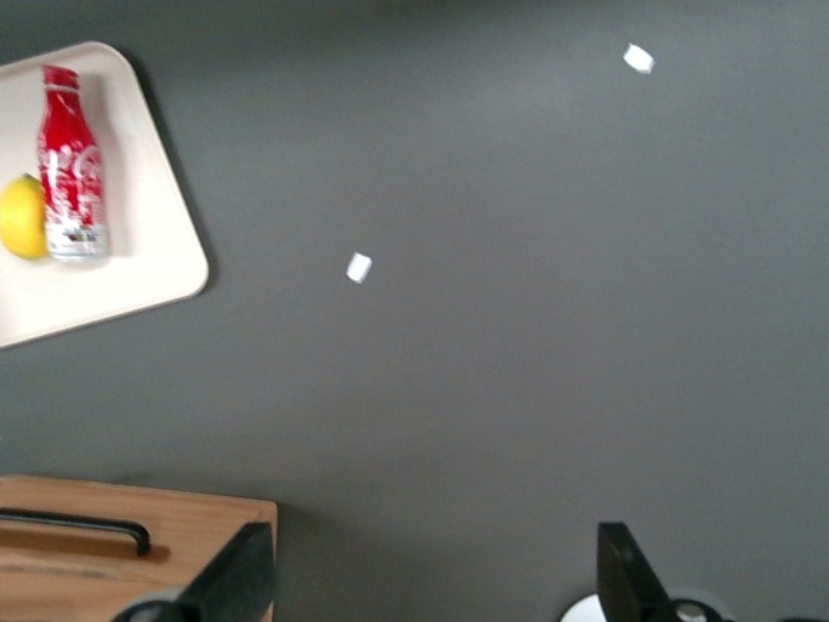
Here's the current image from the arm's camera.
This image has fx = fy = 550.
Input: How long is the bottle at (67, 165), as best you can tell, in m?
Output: 0.19 metres
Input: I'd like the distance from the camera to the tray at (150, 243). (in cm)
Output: 61 centimetres
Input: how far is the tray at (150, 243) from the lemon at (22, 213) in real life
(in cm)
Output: 12 centimetres
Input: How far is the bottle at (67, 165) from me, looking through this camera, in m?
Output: 0.55 metres
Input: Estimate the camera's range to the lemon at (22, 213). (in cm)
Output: 56 centimetres
